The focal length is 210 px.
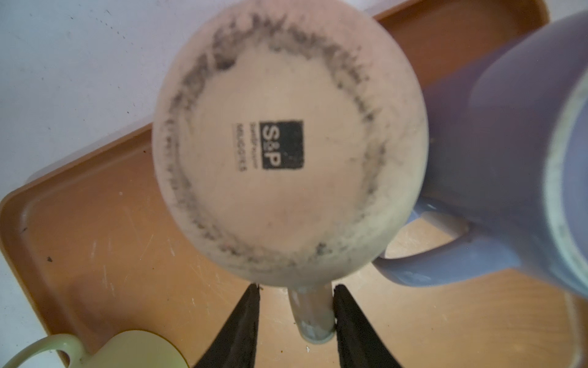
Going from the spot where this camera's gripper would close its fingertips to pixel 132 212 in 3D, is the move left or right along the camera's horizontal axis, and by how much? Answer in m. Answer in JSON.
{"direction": "left", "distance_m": 0.122}

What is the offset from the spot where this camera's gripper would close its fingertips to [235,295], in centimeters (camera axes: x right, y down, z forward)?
(-4.6, 3.1, 6.1)

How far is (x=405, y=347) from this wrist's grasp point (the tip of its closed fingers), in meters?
0.119

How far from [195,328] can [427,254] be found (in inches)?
6.89

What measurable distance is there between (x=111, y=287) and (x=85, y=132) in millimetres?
114

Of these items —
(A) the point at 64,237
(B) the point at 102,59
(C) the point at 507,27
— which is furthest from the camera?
(A) the point at 64,237

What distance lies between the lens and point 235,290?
156 mm

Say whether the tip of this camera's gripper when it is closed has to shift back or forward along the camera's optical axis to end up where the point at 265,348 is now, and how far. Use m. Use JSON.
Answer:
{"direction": "forward", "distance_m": 0.066}

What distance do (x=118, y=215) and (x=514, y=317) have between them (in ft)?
0.960

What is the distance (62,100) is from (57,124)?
0.057 ft

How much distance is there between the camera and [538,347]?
144mm

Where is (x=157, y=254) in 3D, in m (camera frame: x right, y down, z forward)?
(-0.105, 0.052, 0.157)

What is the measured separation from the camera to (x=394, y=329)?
151 mm

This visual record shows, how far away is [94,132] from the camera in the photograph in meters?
0.149

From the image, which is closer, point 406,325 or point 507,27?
point 507,27

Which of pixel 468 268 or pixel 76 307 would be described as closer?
pixel 468 268

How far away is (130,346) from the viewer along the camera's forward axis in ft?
0.505

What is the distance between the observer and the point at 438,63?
0.123m

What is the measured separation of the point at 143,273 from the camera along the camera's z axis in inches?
6.31

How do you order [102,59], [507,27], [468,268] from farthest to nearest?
[102,59]
[507,27]
[468,268]

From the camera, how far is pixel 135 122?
0.145 m

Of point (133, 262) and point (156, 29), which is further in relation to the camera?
point (133, 262)

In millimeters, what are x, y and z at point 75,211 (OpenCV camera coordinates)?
(-168, 22, 157)

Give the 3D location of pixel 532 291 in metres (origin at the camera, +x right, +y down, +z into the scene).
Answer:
(0.160, 0.070, 0.139)

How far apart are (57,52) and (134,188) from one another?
0.101 meters

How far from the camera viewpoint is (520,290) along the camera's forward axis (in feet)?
0.457

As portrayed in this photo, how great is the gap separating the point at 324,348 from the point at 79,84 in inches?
9.99
